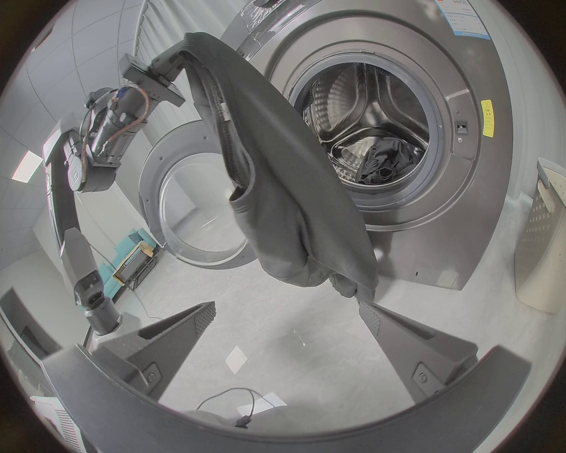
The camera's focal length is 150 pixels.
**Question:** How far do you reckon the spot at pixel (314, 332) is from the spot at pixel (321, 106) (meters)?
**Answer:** 0.830 m or so.

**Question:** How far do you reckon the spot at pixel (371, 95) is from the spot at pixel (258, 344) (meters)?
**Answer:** 0.957 m or so.

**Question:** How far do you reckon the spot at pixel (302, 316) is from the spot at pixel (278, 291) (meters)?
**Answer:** 0.175 m or so.

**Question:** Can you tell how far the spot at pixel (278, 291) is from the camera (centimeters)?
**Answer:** Depth: 66.0 cm.

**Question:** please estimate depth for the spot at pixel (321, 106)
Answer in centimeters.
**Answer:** That's 49.3 cm.

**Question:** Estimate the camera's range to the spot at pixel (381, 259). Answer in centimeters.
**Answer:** Looks like 42.3 cm.

